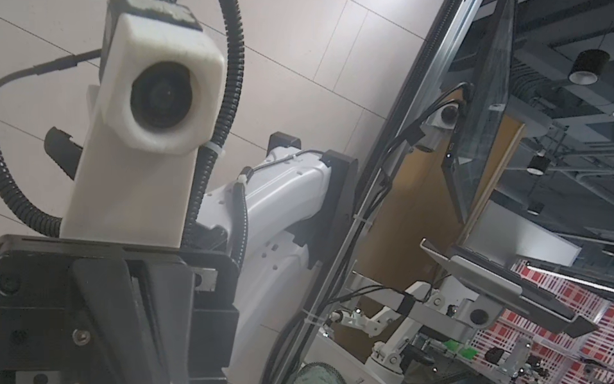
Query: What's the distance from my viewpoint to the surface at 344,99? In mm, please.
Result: Around 751 millimetres.
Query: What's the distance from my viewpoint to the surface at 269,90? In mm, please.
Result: Around 708 millimetres.
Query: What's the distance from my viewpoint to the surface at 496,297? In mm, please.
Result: Around 663 millimetres.
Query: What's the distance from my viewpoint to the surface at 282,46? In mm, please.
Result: Around 707 millimetres.
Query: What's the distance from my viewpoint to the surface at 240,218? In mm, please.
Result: Around 349 millimetres.
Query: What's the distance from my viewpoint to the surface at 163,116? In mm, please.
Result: Around 149 millimetres.
